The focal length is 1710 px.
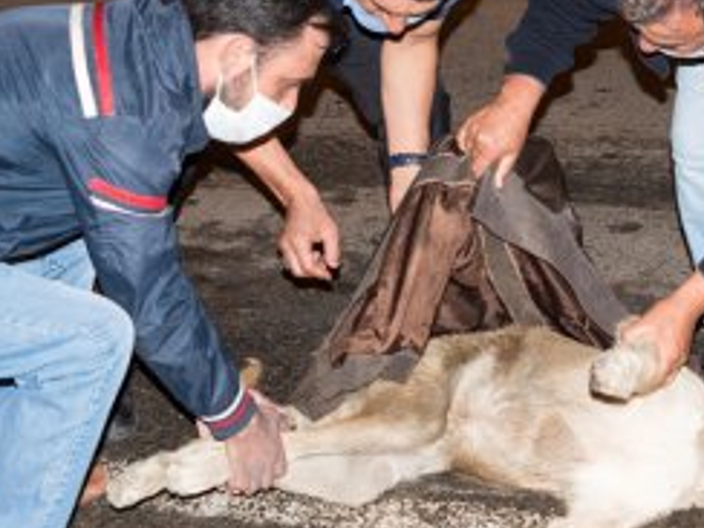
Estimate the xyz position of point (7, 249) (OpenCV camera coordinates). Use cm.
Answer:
(-64, -3, 322)

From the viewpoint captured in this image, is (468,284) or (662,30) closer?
(662,30)

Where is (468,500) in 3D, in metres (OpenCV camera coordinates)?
(0.28, 0.55, 4.05)

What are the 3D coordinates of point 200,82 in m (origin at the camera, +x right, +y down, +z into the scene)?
(-0.26, -0.32, 2.98)

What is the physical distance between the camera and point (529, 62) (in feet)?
13.3

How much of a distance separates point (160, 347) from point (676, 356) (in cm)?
105

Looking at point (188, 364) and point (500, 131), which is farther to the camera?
point (500, 131)

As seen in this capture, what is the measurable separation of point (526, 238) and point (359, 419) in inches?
22.7

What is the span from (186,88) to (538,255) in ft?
4.25

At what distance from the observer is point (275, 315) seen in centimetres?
504

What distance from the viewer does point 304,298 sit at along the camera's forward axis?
5.13 m

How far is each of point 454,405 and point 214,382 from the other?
1014 millimetres

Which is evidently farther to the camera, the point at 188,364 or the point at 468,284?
the point at 468,284

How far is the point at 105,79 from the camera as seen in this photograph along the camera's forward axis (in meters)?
2.96

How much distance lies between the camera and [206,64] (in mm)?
2976

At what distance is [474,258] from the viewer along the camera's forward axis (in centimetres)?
410

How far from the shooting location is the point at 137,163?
2.94 meters

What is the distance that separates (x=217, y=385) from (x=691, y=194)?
1576 millimetres

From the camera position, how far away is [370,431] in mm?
4013

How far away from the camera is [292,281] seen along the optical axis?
524cm

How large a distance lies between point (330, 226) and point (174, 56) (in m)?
1.12
